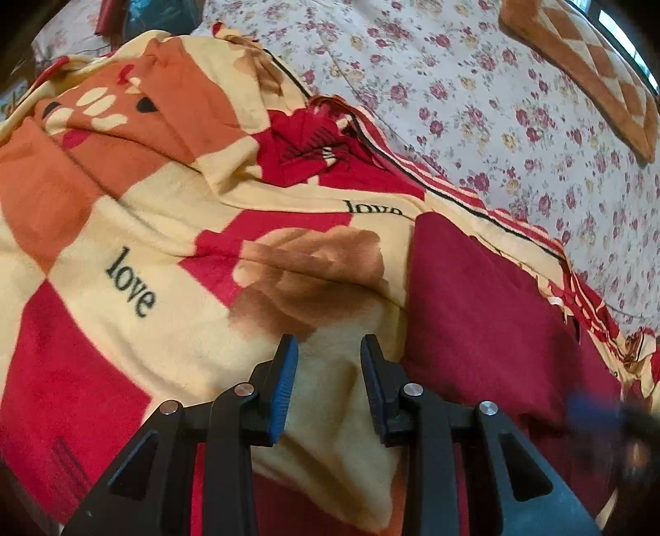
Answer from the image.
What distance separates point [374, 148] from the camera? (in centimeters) Approximately 27.5 centimeters.
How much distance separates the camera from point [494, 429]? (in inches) Approximately 2.1 inches.
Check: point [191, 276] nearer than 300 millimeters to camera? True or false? True.
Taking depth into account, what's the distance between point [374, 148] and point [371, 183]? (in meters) Approximately 0.051 meters.
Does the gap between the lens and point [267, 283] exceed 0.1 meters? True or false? True.
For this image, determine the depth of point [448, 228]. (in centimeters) Approximately 17.4 centimeters.
